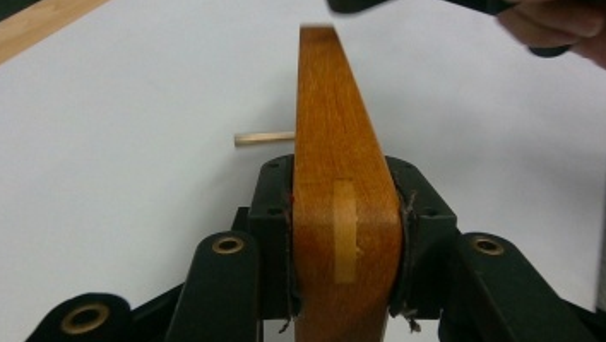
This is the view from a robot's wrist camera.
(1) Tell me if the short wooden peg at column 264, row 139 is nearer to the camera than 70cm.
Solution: yes
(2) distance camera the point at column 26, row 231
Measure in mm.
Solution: 242
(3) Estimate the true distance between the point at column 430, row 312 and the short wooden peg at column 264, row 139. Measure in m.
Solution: 0.235
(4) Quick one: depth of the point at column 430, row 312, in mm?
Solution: 79
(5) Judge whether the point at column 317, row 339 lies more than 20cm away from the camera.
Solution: no
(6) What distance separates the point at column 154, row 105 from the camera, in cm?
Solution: 31.3
